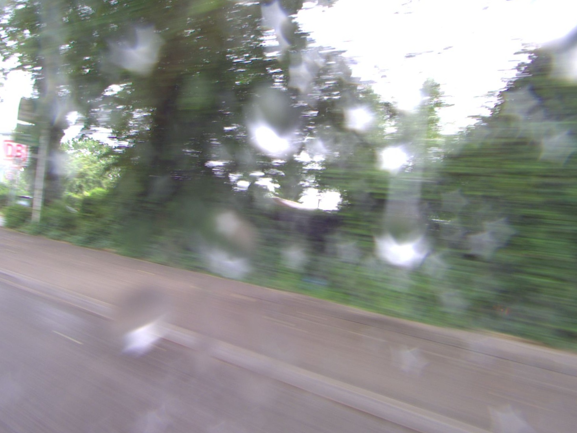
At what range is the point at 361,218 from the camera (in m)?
8.54

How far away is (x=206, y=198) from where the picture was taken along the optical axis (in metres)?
10.5

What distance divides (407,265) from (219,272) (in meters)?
4.77

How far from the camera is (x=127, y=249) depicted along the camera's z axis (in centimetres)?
1182

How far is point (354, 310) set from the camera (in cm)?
774

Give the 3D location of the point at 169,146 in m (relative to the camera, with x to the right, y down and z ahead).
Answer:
(-3.28, -1.86, 10.65)

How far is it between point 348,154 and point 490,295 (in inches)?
251

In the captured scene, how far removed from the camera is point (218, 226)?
10.7m

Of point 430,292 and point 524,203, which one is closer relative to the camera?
point 524,203

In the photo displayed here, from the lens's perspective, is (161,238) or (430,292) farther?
(161,238)

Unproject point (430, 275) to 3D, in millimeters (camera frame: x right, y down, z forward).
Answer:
(2718, 1087, 7546)

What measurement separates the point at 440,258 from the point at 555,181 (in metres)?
2.22

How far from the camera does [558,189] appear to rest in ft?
21.4

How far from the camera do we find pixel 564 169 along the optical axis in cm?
639

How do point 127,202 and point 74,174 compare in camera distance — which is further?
point 74,174

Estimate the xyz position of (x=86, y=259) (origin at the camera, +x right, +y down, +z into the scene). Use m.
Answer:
(-5.38, 1.11, 10.09)

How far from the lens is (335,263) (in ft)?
29.8

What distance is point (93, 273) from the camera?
8.35m

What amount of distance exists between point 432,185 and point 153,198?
26.2ft

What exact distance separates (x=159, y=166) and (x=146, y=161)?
57 cm

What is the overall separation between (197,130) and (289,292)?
5.97 metres

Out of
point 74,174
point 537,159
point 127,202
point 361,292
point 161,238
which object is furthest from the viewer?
point 74,174

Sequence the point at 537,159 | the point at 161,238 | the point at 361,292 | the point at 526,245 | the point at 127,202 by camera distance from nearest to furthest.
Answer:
the point at 537,159
the point at 526,245
the point at 361,292
the point at 161,238
the point at 127,202
